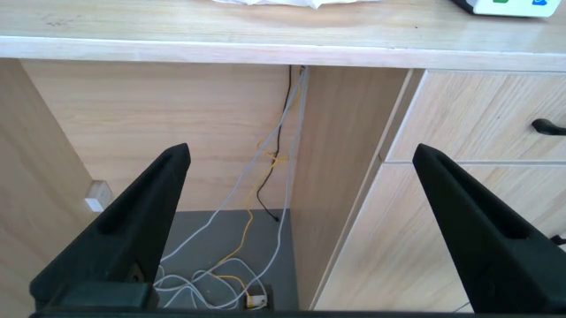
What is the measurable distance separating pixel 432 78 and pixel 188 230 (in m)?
1.09

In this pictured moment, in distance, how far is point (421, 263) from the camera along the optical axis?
575 millimetres

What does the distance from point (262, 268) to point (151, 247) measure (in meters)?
1.05

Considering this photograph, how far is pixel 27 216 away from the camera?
769mm

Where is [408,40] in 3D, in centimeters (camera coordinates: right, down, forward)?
(11.1, -11.3, 26.3)

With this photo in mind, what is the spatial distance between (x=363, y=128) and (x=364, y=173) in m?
0.06

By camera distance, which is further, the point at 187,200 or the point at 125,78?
the point at 187,200

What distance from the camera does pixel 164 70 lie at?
78.2cm

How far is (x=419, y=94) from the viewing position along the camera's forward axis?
282 mm

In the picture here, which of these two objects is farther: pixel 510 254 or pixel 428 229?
pixel 428 229

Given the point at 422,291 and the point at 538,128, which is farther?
the point at 422,291

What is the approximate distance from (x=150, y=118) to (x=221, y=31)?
719 mm

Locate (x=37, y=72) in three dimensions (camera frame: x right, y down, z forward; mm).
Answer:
(-638, -243, 759)

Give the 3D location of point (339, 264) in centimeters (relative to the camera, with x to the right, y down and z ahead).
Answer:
(10.5, 18.8, 56.3)

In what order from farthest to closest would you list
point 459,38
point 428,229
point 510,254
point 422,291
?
point 422,291
point 428,229
point 459,38
point 510,254

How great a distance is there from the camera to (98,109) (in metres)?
0.85

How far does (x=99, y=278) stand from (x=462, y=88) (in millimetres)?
317

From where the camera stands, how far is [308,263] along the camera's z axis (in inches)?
33.24

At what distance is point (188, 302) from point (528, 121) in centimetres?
104.1

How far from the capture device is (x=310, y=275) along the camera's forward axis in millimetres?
799

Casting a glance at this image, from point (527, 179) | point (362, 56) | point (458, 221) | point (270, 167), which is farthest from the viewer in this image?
point (270, 167)

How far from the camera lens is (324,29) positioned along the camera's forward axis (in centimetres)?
26.7

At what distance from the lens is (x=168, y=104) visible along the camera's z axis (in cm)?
85.0
